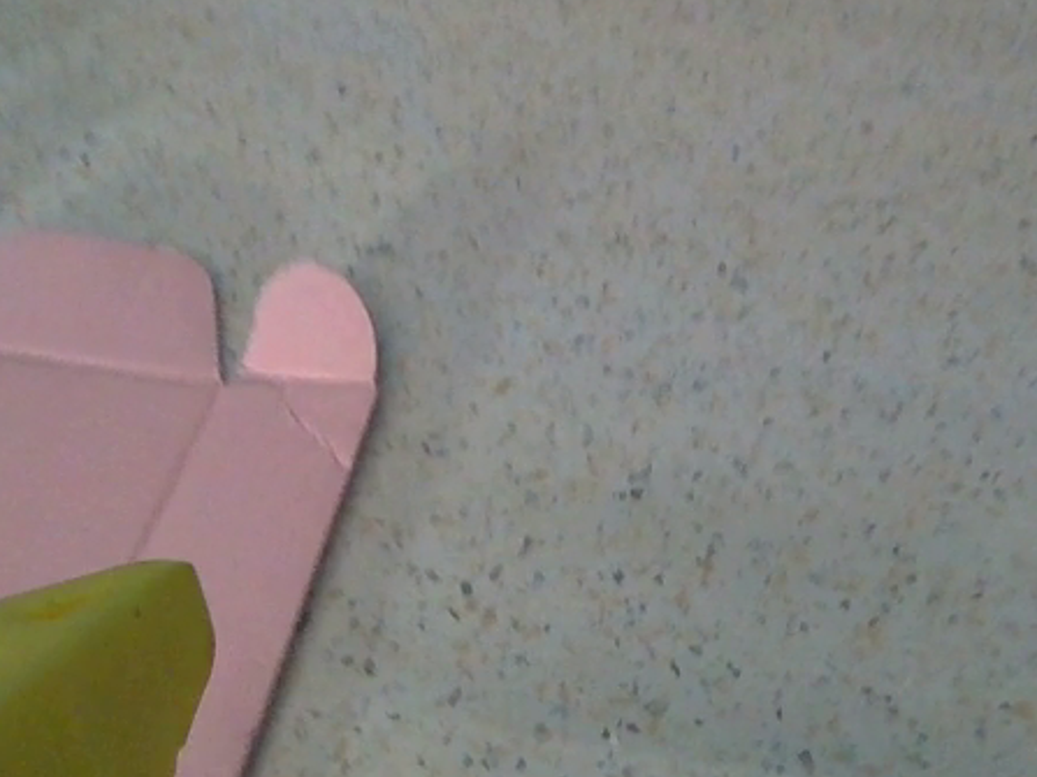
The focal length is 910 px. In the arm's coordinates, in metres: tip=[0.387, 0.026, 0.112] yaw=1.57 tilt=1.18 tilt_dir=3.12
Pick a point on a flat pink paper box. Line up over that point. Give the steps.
Flat pink paper box: at (59, 446)
Going straight down, the gripper lands: below the picture
Error right in the picture: about -0.138 m
Error up in the picture: about 0.077 m
Picture right, in the arm's axes = (cos(yaw), sin(yaw)) = (cos(1.57), sin(1.57)) = (0.001, 1.000)
Picture up, in the arm's axes = (-sin(yaw), cos(yaw)) = (-1.000, 0.001)
Move = error right * picture right + error up * picture up = -0.138 * (0.001, 1.000) + 0.077 * (-1.000, 0.001) = (-0.077, -0.138) m
Target = tip + move = (0.387, 0.026) + (-0.077, -0.138) = (0.310, -0.112) m
Distance to move = sqrt((-0.077)^2 + (-0.138)^2) = 0.158 m
Lined up already (within 0.02 m)? 0.158 >= 0.02, so no
